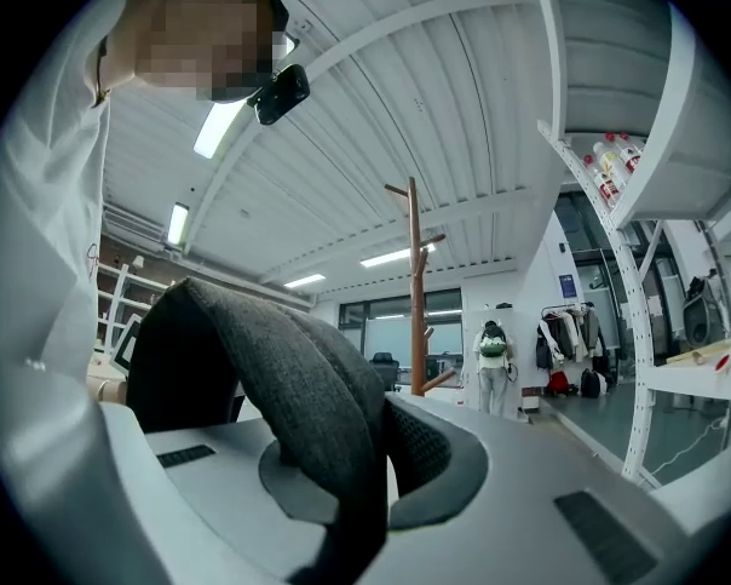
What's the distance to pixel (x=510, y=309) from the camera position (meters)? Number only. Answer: 2.50
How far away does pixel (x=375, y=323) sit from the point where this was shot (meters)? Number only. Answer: 4.90
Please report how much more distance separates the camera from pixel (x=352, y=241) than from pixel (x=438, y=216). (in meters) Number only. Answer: 0.71
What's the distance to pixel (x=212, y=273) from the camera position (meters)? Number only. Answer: 3.55
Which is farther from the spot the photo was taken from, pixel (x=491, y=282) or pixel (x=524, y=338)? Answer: pixel (x=491, y=282)
